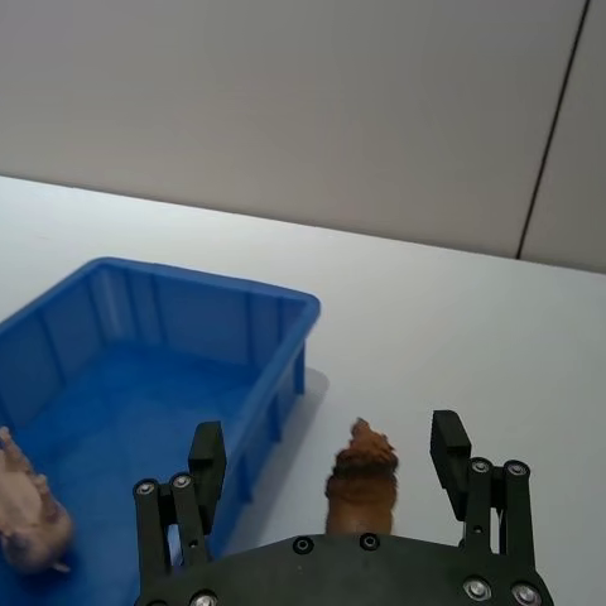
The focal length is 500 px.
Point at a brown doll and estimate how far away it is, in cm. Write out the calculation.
Location: (362, 482)
Opposite edges: (330, 475), (397, 478)
Size in pixels = sqrt((397 - 330)^2 + (478 - 475)^2) = 67 px
Real size ≈ 3.1 cm
Depth = focal length * real size / size in pixels = 500 * 3.1 / 67 = 23.1 cm
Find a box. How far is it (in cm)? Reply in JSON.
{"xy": [216, 317], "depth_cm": 36.0}
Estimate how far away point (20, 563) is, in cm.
22.5
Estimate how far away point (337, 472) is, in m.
0.234
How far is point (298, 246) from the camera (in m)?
0.545
